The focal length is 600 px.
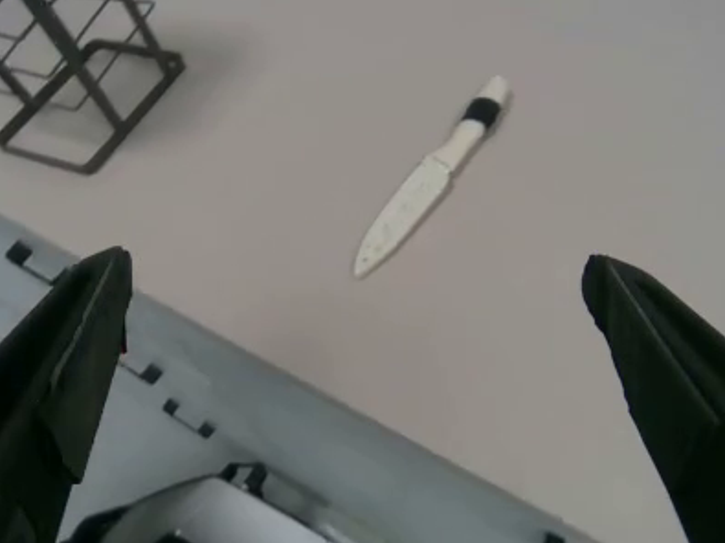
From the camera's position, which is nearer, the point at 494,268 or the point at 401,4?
the point at 494,268

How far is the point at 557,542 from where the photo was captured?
390 millimetres

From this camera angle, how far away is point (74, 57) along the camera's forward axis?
0.45 meters

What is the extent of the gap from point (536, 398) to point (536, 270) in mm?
87

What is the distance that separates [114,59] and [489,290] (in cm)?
43.0

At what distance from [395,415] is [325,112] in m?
0.26

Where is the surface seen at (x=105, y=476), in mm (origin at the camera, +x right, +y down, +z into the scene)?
(-518, 414, 1159)

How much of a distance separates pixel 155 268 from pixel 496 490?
0.28m

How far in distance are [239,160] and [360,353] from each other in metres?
0.20

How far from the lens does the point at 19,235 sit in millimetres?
491

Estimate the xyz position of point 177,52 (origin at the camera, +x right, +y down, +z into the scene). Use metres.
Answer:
(-0.172, -0.203, 0.547)

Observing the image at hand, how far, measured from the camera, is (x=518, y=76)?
494 mm

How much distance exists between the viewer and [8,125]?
53.0 cm

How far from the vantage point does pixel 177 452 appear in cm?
115.0

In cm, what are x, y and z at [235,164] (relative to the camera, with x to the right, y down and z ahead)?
(-10.3, -8.7, 48.3)

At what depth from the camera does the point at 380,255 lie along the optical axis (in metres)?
0.41

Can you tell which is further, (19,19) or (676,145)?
(19,19)

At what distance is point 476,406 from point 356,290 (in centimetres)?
10.9

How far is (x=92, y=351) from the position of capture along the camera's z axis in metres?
0.10

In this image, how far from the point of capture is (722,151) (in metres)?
0.43

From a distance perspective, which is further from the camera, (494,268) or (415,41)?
(415,41)
